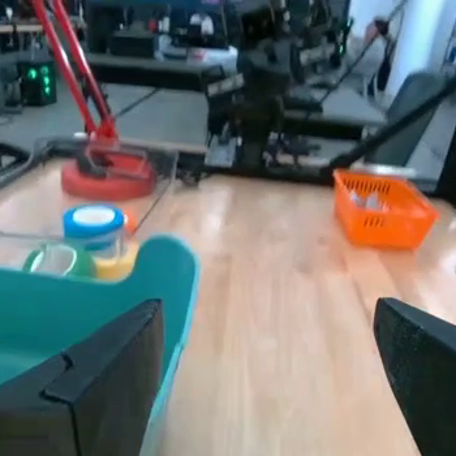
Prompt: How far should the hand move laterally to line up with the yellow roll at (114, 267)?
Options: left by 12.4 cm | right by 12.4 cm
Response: left by 12.4 cm

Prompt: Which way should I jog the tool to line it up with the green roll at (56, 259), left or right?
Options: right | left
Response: left

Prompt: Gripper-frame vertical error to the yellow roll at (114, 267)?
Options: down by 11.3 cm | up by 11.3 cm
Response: down by 11.3 cm

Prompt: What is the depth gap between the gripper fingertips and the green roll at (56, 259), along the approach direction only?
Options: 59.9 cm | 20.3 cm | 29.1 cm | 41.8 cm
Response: 20.3 cm

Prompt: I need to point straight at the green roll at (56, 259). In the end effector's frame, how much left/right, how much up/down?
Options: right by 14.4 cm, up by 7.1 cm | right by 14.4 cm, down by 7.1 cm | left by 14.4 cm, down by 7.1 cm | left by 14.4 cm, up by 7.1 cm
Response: left by 14.4 cm, down by 7.1 cm

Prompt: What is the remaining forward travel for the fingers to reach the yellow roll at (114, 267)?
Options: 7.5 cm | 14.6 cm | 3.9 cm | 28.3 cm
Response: 28.3 cm

